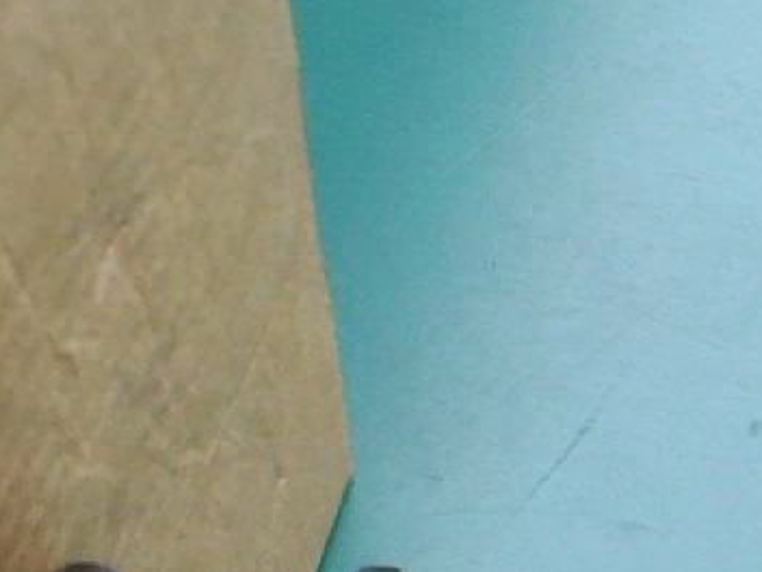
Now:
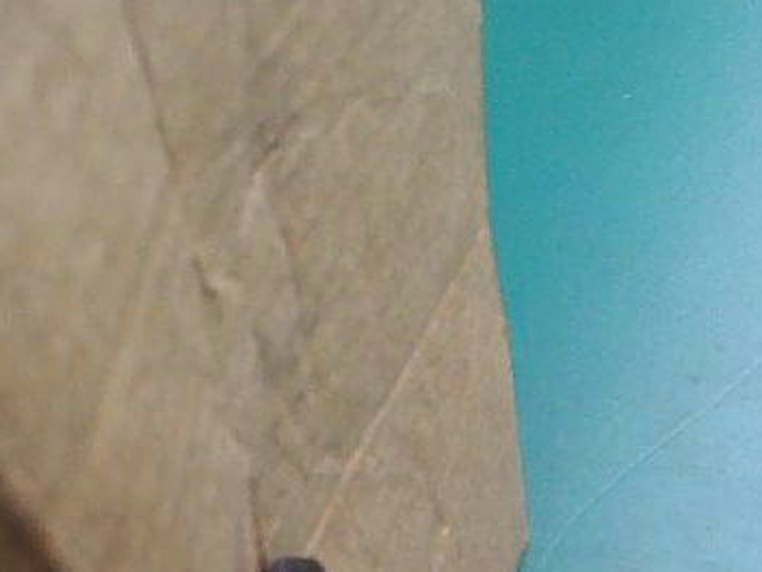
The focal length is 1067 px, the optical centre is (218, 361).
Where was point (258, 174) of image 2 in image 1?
moved
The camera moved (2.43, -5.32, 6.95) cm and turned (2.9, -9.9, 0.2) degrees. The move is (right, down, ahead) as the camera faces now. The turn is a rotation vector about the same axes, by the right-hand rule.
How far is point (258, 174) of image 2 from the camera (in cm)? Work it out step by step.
In image 1: it moved, so can't triangulate
Estimated depth ≈ 10.2 cm
